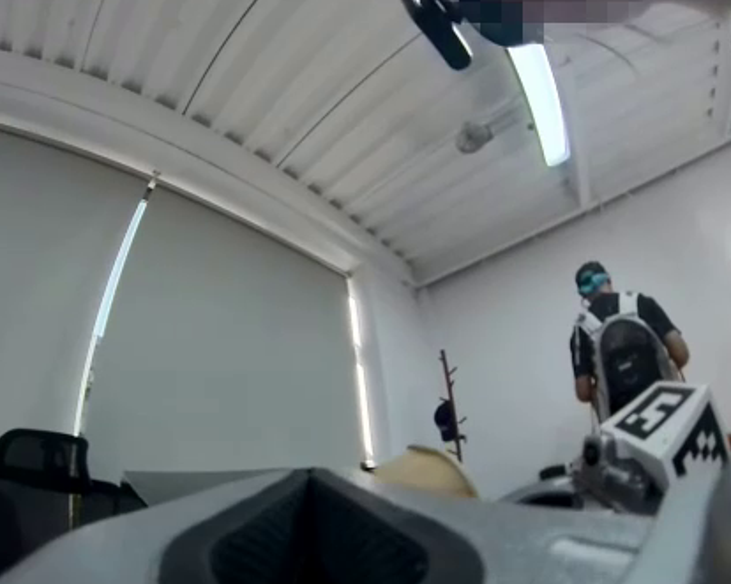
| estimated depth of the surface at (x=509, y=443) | 204 cm |
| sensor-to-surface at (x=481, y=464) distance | 207 cm |
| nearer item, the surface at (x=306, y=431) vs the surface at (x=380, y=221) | the surface at (x=306, y=431) |
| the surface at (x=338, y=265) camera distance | 232 cm |
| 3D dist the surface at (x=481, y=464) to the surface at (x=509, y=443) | 31 cm |
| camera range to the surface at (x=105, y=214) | 94 cm |
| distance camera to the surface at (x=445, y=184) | 217 cm |
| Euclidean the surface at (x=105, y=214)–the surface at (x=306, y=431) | 165 cm |
